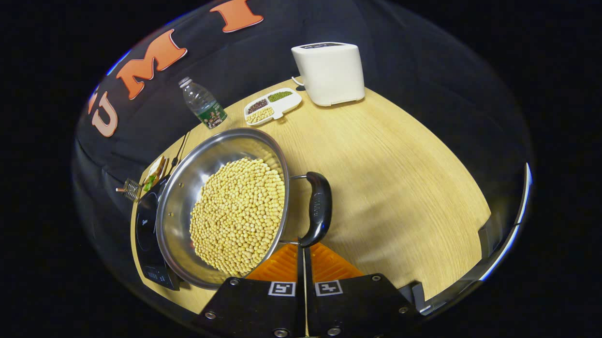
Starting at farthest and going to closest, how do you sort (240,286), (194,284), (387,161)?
1. (387,161)
2. (194,284)
3. (240,286)

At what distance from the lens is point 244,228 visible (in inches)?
7.79

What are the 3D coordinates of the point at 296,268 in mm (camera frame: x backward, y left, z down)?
(-86, 2, 75)

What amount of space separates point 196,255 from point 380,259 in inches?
10.86

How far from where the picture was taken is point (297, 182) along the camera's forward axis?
22.0cm

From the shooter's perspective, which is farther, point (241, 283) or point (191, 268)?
point (191, 268)

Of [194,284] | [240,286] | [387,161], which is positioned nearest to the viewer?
[240,286]

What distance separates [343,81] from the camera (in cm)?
27.8

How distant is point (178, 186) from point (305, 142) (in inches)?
10.69

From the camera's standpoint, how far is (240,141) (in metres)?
0.26

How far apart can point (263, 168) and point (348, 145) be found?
0.14m

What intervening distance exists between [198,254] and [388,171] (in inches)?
13.09

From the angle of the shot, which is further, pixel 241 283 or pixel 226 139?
pixel 226 139

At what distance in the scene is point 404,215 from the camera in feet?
0.50

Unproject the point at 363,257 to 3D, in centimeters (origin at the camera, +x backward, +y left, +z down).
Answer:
(-13.9, -7.1, 10.7)

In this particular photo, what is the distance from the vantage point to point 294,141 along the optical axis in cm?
28.2

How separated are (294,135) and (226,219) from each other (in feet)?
0.68

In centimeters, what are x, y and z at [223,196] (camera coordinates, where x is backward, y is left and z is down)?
(-24.3, 13.1, 5.1)

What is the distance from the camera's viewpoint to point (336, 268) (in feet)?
0.27

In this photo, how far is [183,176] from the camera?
26.1cm

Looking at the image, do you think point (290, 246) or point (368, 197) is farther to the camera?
point (368, 197)

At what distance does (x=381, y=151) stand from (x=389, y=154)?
0.01 meters

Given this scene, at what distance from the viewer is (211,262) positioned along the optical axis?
173mm
